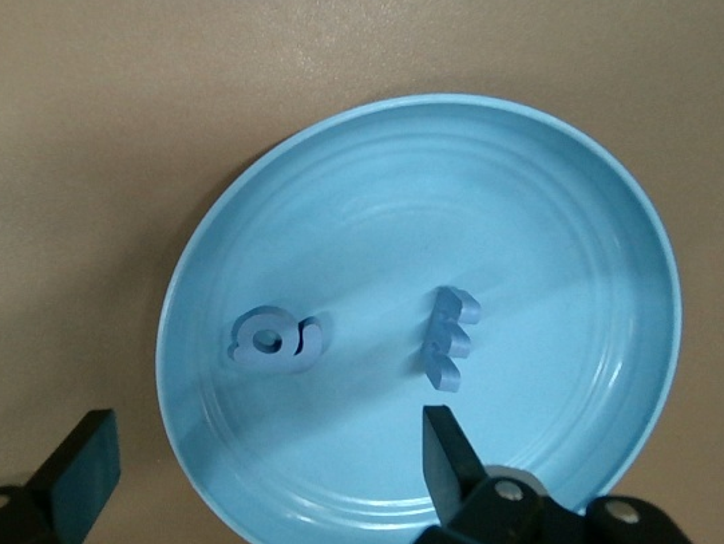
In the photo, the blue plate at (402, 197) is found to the right of the gripper.
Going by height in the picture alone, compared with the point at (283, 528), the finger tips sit higher.
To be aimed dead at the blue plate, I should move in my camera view up.
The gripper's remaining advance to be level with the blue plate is 3.9 centimetres.
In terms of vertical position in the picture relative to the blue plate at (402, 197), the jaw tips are further down.
